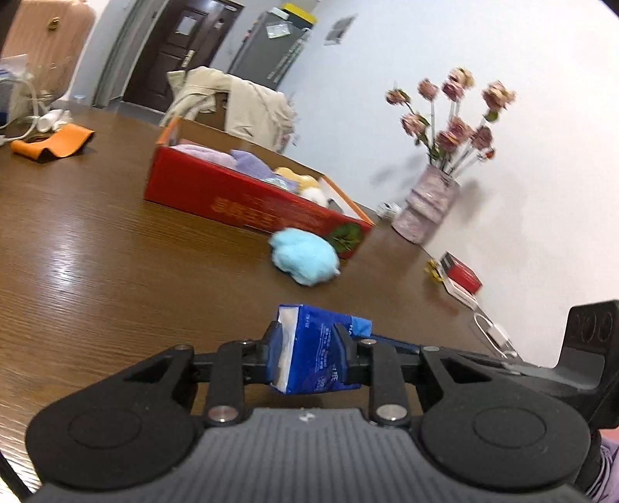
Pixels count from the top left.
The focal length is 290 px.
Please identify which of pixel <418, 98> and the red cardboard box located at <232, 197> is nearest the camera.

the red cardboard box located at <232, 197>

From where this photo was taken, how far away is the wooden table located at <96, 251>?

19.9 cm

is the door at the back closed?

yes, looks closed

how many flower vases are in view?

just one

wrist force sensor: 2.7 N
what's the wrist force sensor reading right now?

The wrist force sensor reads 2.7 N.

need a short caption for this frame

Gripper at a blue pack on a wooden table

